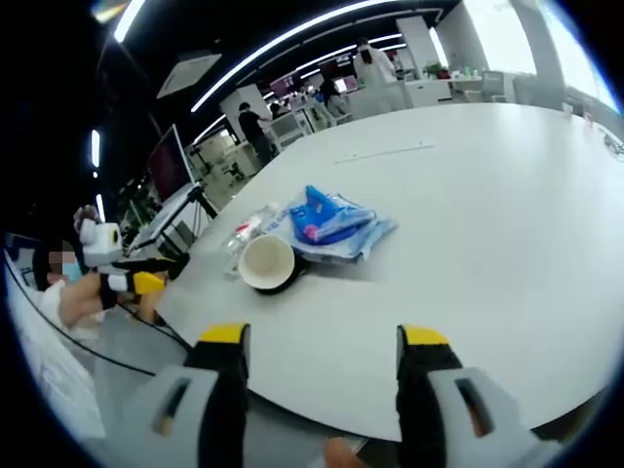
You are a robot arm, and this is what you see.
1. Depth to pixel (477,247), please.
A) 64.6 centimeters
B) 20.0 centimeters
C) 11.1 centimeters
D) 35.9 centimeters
B
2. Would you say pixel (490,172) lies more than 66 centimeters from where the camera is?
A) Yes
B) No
B
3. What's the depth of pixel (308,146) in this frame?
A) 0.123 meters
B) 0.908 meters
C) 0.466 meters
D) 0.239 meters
B
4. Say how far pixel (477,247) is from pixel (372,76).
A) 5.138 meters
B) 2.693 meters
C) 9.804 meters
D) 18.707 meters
B
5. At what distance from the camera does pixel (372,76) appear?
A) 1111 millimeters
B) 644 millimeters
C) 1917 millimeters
C
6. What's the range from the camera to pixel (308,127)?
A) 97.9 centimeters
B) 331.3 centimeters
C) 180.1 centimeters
B
